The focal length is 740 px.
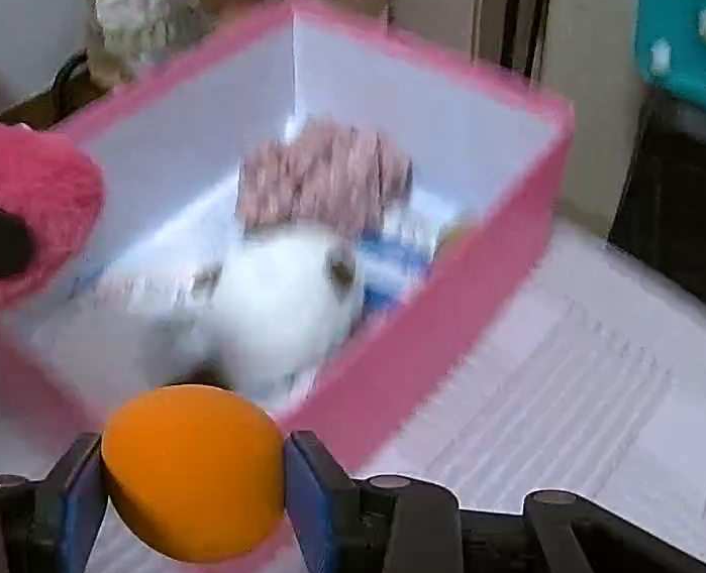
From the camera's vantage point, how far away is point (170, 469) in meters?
0.13

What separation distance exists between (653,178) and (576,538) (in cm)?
91.9

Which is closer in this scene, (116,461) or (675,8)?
(116,461)

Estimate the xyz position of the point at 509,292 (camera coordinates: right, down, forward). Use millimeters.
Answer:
(91, 3, 430)

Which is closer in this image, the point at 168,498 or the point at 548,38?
the point at 168,498

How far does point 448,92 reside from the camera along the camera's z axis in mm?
435

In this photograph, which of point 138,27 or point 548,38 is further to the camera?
point 548,38

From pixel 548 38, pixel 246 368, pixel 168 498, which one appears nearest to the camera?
pixel 168 498

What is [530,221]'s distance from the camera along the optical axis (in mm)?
397

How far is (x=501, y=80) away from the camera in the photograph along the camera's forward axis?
0.41m

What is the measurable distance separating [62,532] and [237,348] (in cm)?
26.7

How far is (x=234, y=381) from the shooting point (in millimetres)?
370

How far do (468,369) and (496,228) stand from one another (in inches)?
3.63

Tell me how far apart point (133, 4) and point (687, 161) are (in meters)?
0.78

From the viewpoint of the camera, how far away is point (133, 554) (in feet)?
1.05

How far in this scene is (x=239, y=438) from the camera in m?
0.13

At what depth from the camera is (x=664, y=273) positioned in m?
0.98

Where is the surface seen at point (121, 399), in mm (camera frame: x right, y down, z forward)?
(-117, 59, 371)

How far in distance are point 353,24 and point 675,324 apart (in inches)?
10.68

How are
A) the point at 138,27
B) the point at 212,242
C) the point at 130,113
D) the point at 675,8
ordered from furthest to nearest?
the point at 138,27 > the point at 675,8 > the point at 212,242 > the point at 130,113

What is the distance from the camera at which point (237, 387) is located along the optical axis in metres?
0.37

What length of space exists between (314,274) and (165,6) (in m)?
0.82

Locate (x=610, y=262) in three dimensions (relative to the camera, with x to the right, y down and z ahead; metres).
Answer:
(0.168, -0.015, 0.468)
